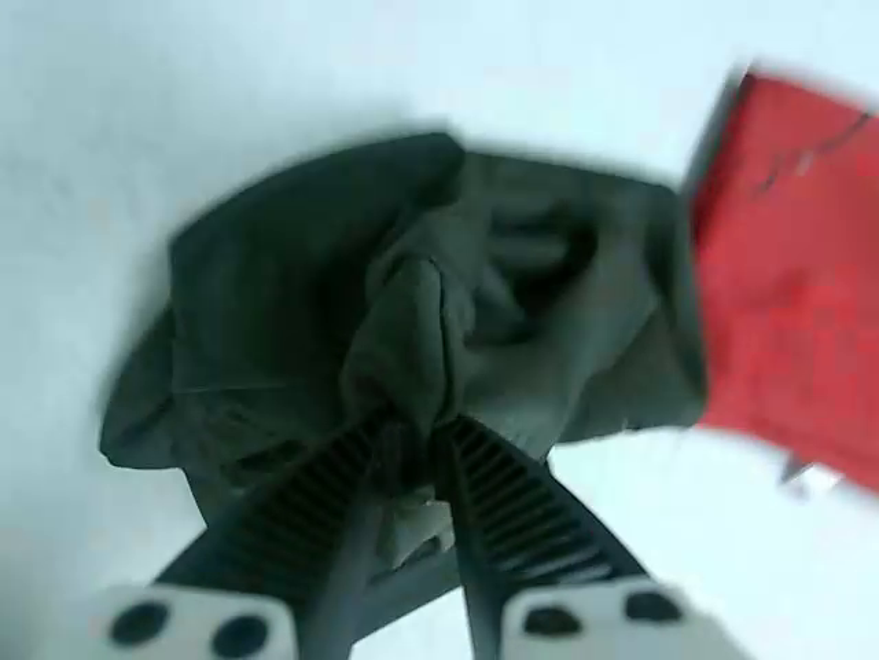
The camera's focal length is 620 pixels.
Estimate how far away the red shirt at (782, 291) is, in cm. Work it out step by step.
Physical size ≈ 14.4 cm
Edges: (782, 77), (782, 446)
Size in pixels = 446 - 77 = 369 px
Depth = focal length · physical size / size in pixels = 620 · 14.4 / 369 = 24.2 cm
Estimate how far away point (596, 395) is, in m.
0.21
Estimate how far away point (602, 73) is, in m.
0.25
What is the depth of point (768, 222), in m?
0.23
